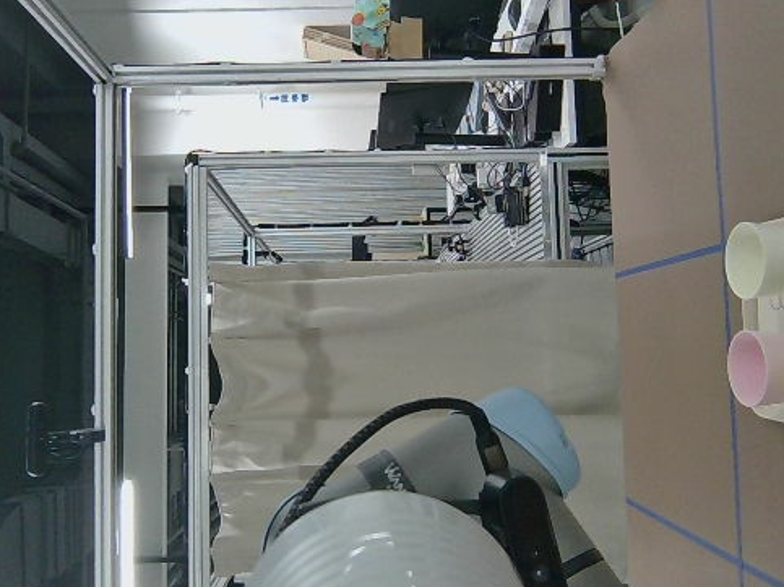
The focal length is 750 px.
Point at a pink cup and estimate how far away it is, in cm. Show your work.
Pixel: (765, 362)
Opposite edges: (766, 332), (768, 402)
Span in pixels = √((768 − 766)² + (402 − 332)²) = 70 px
Real span ≈ 6.6 cm
Depth = focal length × real span ÷ span in pixels = 750 × 6.6 ÷ 70 = 70.7 cm
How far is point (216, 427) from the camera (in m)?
1.892
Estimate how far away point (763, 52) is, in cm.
84.9
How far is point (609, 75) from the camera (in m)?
1.352
